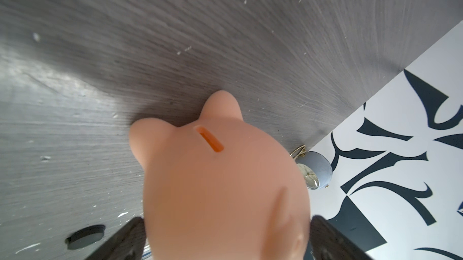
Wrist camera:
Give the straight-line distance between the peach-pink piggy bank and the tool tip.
Close to 2.9 centimetres.

